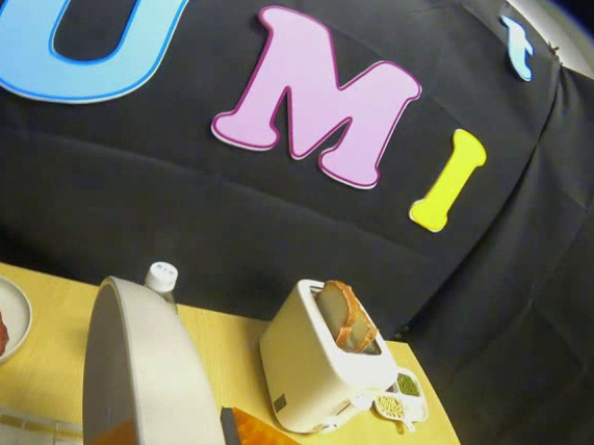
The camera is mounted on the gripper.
Operator: How much distance separates the camera from the white bottle cap?
Robot: 29.7 cm.
Operator: How far away does the spot at (337, 45) sit from the point where this was shot?
Robot: 51.4 cm.
Operator: Tell me the distance from the viewpoint to the spot at (195, 292).
Robot: 63.7 cm.
